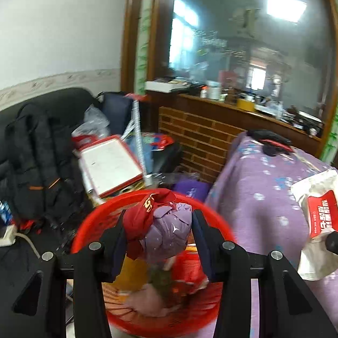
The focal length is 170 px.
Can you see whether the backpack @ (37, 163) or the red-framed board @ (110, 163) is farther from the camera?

Between the backpack @ (37, 163) and the red-framed board @ (110, 163), the one lying at greater depth is the red-framed board.

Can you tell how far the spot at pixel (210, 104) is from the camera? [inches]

From where the picture was taken, the spot at pixel (210, 104) is about 35.2 in away.

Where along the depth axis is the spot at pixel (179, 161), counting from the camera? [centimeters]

From the lens, the spot at pixel (179, 161) is about 110.4 cm away.

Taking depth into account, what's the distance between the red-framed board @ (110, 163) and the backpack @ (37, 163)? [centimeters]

The backpack @ (37, 163) lies at a distance from the red-framed board @ (110, 163) of about 32.3 cm.

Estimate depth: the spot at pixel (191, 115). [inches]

Measured from the camera, the spot at pixel (191, 115) is 39.1 in away.

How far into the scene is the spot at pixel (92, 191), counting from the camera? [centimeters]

From the lens, the spot at pixel (92, 191) is about 60.4 cm away.

